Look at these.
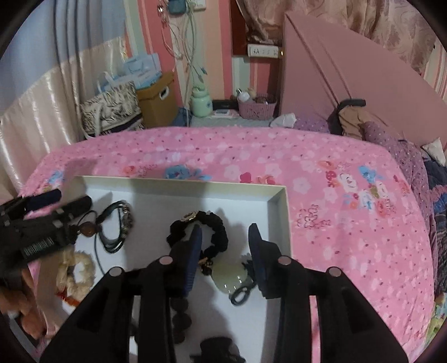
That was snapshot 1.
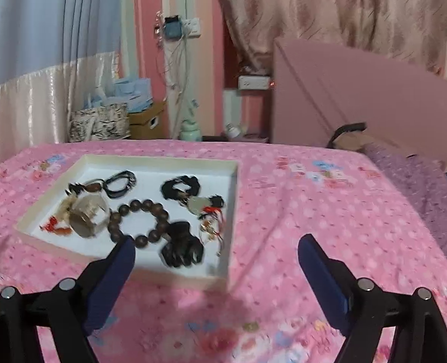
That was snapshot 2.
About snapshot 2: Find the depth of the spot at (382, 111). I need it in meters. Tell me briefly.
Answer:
Looks like 0.92 metres.
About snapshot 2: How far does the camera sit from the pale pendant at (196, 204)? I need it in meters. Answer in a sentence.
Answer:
The camera is 0.34 metres from the pale pendant at (196, 204).
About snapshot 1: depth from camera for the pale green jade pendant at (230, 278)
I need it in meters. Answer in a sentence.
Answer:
It's about 0.15 metres away.
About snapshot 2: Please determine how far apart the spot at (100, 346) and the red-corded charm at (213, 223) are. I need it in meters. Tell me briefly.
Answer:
Roughly 0.22 metres in a straight line.
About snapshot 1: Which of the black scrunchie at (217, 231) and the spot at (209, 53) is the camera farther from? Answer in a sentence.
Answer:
The spot at (209, 53) is farther.
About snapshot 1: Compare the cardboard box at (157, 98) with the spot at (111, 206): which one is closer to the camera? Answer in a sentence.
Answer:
That would be the spot at (111, 206).
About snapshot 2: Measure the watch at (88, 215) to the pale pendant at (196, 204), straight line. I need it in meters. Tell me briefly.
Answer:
Around 0.16 metres, point to point.
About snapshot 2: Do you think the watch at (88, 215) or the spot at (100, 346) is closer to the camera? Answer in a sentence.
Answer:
Pretty sure it's the spot at (100, 346).
